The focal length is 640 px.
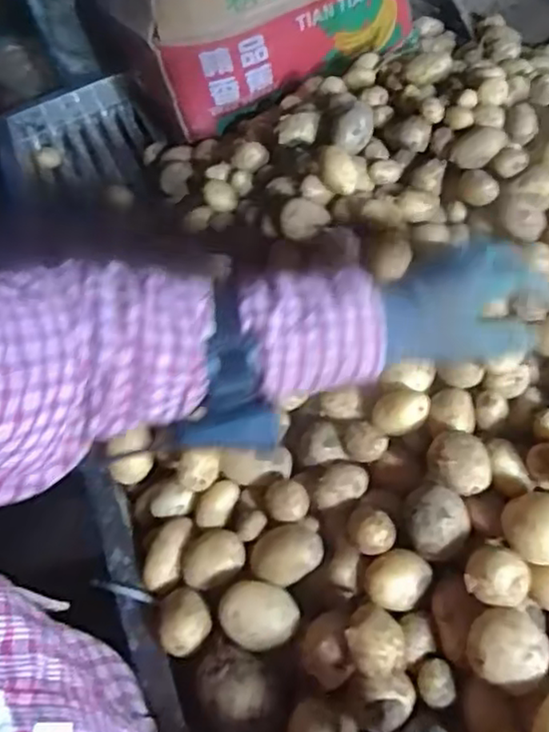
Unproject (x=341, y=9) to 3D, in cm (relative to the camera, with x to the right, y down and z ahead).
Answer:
(9.4, -51.8, 83.5)

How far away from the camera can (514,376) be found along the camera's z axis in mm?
590

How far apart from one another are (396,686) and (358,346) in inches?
9.85

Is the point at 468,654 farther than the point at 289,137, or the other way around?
the point at 289,137

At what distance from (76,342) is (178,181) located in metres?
0.560

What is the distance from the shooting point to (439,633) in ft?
1.763

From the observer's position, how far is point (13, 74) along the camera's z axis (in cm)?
225.2

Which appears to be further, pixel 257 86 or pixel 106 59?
pixel 106 59

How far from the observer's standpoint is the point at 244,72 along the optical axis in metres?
0.869

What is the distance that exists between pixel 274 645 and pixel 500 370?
28.5 cm

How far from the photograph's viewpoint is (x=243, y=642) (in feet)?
1.881

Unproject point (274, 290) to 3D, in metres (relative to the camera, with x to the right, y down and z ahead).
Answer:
(0.002, -0.059, 0.474)

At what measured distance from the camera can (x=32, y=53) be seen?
224.3cm

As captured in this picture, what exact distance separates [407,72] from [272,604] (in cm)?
62.0

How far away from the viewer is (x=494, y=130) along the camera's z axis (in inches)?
25.57

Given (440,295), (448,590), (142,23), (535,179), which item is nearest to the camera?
(440,295)

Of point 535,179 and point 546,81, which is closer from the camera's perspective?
point 535,179

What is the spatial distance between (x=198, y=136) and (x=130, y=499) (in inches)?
20.72

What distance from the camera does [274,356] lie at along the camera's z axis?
46.0cm

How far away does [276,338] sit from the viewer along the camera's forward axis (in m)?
0.456

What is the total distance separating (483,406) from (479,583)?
146mm

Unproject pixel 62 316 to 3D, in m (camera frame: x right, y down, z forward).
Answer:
(-0.122, -0.036, 0.404)

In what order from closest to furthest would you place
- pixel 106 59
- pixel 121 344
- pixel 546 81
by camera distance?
pixel 121 344, pixel 546 81, pixel 106 59
